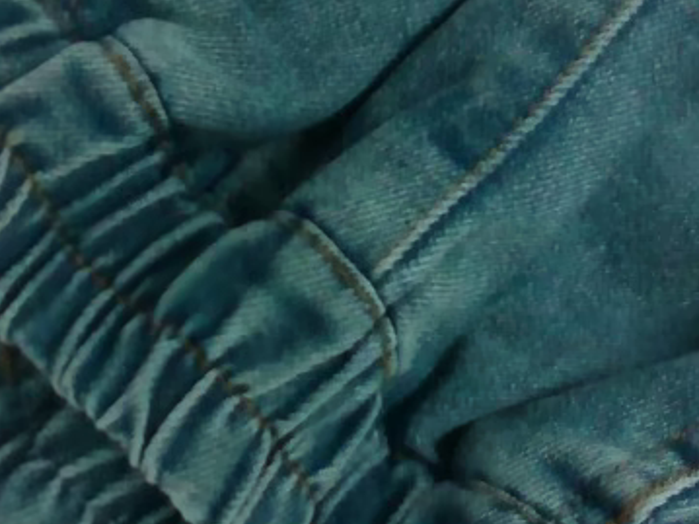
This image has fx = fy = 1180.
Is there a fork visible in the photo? No, there is no fork visible in the photo.
Could you estimate how far the surface at (178, 489) is from the camera in inches? Round it. Say it as you would aloud. Seven inches
How much distance separates the camera from the waistband located at (110, 400) in inches? Round it. Say it as you would aloud. Seven inches
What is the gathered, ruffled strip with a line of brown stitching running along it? An elasticated waistband
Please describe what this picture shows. The picture shows a close-up of a blue denim garment with a gathered, elasticated band, brown stitching and several folds in the fabric.
Check: the surface at (147, 84) nearer than 10 inches to camera? Return a boolean. True
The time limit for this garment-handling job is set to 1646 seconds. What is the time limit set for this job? 1646 seconds
